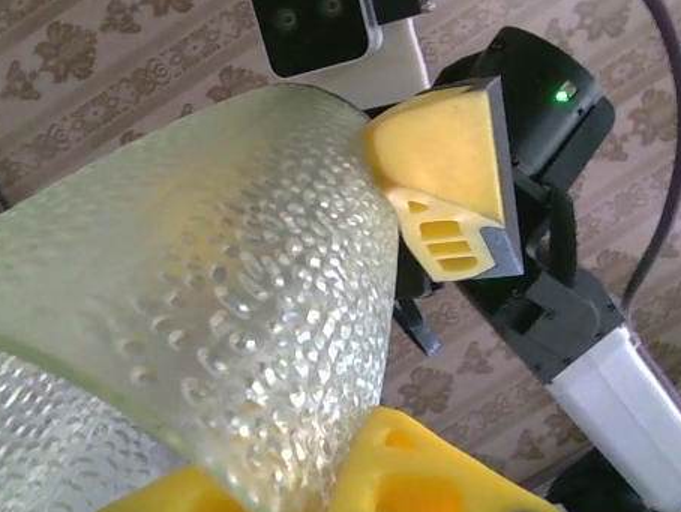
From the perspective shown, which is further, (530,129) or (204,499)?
(530,129)

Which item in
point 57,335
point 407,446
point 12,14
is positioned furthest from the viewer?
point 12,14

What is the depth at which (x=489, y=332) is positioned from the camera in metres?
0.739

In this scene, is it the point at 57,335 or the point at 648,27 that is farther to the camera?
the point at 648,27

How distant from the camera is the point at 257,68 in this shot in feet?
2.107

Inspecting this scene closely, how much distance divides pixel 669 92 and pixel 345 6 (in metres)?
0.635

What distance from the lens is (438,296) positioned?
722 mm

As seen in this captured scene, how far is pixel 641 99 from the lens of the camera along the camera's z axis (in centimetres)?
69.7

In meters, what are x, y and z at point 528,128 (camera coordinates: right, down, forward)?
(0.085, -0.058, 0.267)

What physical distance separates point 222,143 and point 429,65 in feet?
2.001

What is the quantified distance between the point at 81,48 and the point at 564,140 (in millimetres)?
545

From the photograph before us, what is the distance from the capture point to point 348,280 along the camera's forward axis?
0.094 metres

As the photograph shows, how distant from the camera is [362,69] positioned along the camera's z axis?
8.46 inches

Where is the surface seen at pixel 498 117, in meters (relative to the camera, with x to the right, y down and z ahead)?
(0.040, -0.035, 0.149)

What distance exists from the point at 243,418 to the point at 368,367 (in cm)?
3.0

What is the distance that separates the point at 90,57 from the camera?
2.040 ft

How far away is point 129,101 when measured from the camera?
0.634 m

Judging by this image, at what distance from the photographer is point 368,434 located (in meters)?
0.080

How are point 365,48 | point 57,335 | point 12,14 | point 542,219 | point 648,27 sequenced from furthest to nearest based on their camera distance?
point 648,27 > point 12,14 > point 542,219 > point 365,48 > point 57,335

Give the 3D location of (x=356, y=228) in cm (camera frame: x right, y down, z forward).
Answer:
(0.3, -0.5, 10.7)

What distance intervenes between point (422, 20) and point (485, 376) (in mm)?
436

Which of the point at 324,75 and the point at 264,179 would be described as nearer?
the point at 264,179

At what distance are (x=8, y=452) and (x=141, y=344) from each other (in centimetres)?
6.6
